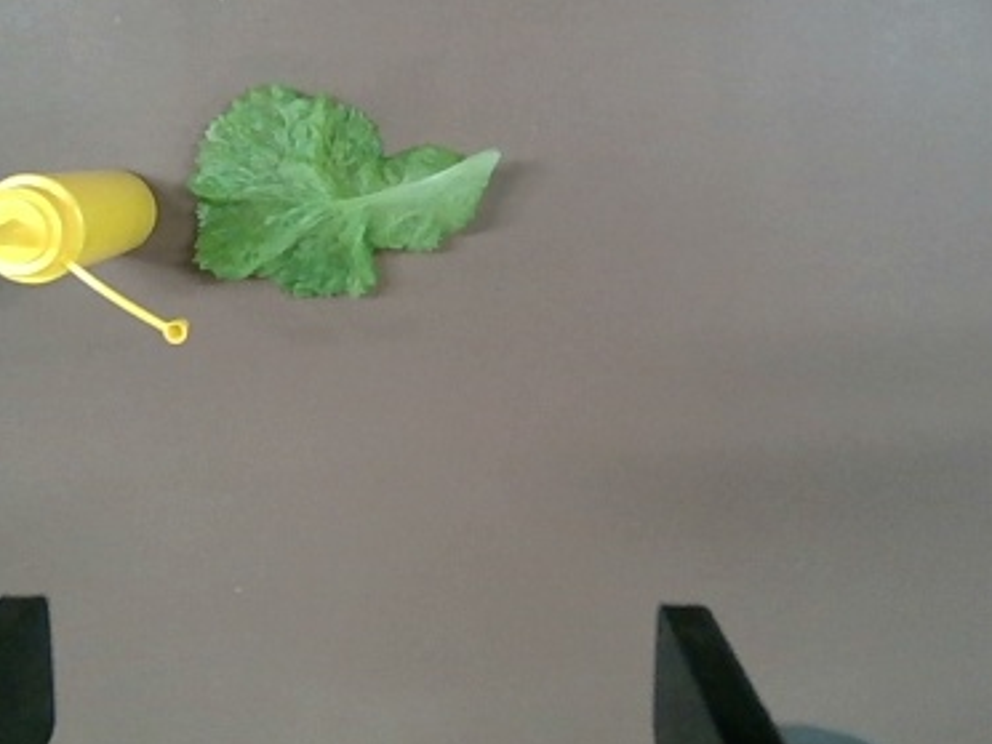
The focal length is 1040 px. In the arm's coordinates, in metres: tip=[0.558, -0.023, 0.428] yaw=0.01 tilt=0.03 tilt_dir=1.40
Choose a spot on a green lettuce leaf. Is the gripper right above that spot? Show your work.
Green lettuce leaf: pixel (297, 182)
Going straight down, the gripper lands at: (400, 293)
Error right in the image ≈ -0.054 m
Error up in the image ≈ 0.065 m
Image right, in the arm's axes = (cos(yaw), sin(yaw)) = (cos(0.01), sin(0.01)) = (1.000, 0.010)
Image up, in the arm's axes = (-sin(yaw), cos(yaw)) = (-0.010, 1.000)
Move = error right × image right + error up × image up = -0.054 × (1.000, 0.010) + 0.065 × (-0.010, 1.000) = (-0.055, 0.064) m
Goal = tip + move = (0.558, -0.023) + (-0.055, 0.064) = (0.503, 0.041) m
Distance to move = √((-0.055)² + 0.064²) = 0.084 m
Lined up (within 0.02 m)? 0.084 ≥ 0.02, so no
